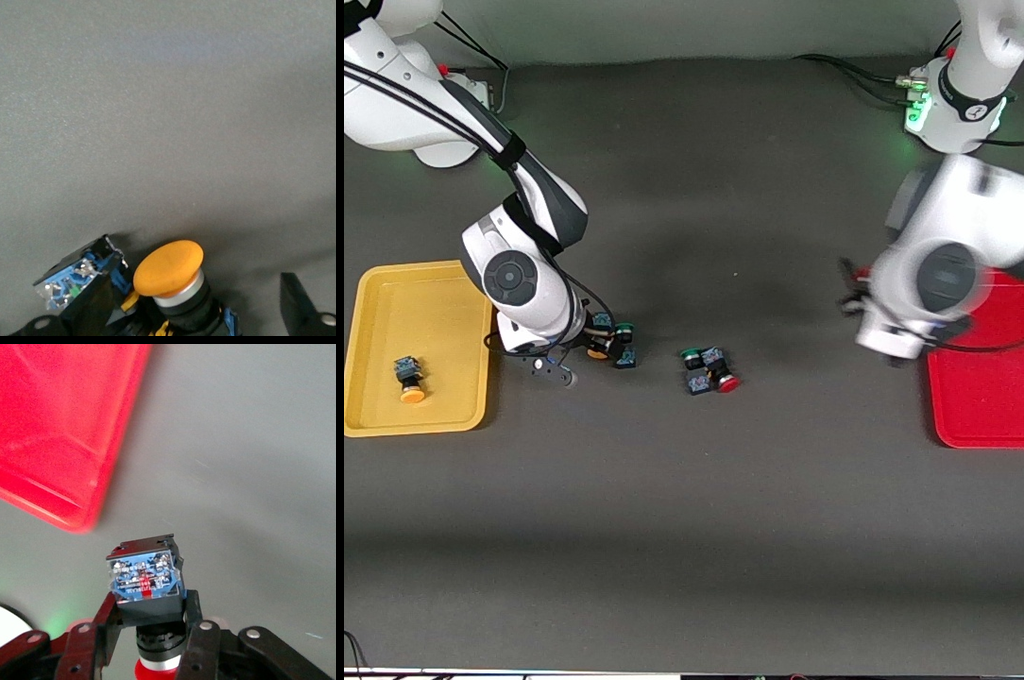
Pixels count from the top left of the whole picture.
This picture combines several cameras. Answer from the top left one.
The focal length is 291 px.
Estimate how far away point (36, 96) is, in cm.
14.6
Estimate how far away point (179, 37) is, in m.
0.136
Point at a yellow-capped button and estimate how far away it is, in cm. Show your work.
Pixel: (168, 268)
Opposite edges: (137, 291), (201, 248)
Size in pixels = √((201 − 137)² + (291 − 248)²) = 77 px
Real size ≈ 4.0 cm
Depth = focal length × real size ÷ size in pixels = 291 × 4.0 ÷ 77 = 15.1 cm
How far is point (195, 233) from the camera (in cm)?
16.5
